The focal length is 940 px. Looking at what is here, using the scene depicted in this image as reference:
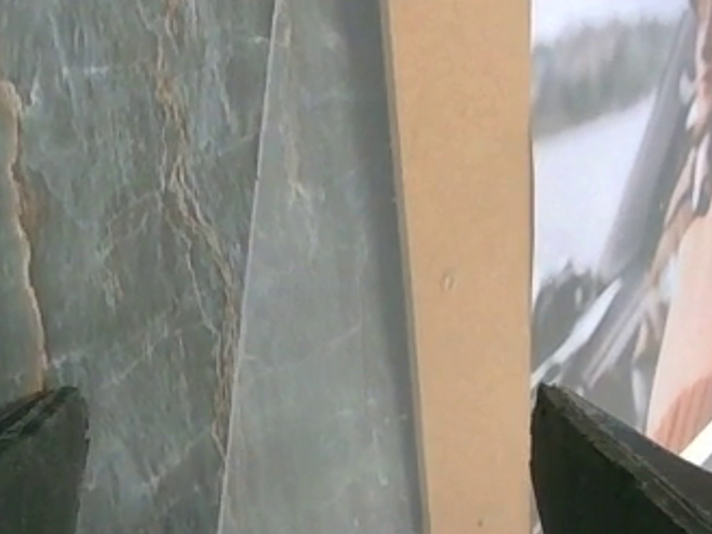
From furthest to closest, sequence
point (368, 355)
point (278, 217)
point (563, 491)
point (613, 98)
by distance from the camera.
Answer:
point (613, 98) → point (368, 355) → point (278, 217) → point (563, 491)

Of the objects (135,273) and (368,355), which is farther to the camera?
(368,355)

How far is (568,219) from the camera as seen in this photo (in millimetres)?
252

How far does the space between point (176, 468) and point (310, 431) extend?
0.036 metres

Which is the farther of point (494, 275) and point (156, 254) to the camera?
point (494, 275)

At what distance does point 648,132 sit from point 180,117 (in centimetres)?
16.5

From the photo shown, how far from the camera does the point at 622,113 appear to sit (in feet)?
0.871

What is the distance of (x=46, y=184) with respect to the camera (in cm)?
14.6

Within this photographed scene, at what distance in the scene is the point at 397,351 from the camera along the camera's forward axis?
0.713ft

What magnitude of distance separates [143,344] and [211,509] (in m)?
0.037

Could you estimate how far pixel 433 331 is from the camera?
21.1 cm

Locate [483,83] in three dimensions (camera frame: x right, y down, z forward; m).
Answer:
(0.028, -0.041, 0.211)

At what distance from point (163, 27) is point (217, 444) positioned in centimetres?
7.7

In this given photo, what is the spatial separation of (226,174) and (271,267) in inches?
0.85

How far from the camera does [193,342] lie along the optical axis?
0.562 feet

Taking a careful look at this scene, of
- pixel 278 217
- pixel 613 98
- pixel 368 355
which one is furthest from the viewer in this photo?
pixel 613 98

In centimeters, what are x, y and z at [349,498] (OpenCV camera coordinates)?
(-0.2, 5.2, 20.9)

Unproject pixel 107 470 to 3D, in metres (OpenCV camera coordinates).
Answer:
(-0.043, 0.035, 0.158)

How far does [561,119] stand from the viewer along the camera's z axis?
9.46 inches

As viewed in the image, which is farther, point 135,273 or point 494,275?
point 494,275

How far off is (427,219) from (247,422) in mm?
58

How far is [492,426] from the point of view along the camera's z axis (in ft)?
0.783

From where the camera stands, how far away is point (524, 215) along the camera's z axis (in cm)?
23.4
